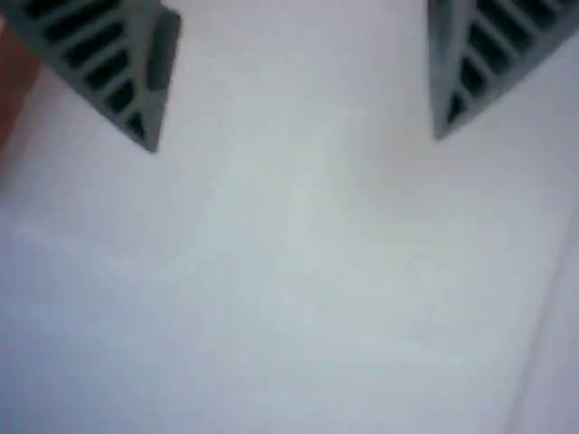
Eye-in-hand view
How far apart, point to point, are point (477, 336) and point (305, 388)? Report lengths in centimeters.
roughly 8.2 centimetres
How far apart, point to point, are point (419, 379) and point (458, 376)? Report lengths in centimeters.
1.9 centimetres or so.
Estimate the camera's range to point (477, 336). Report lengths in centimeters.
Close to 18.9 centimetres.
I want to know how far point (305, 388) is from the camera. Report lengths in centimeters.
17.8 centimetres, roughly.
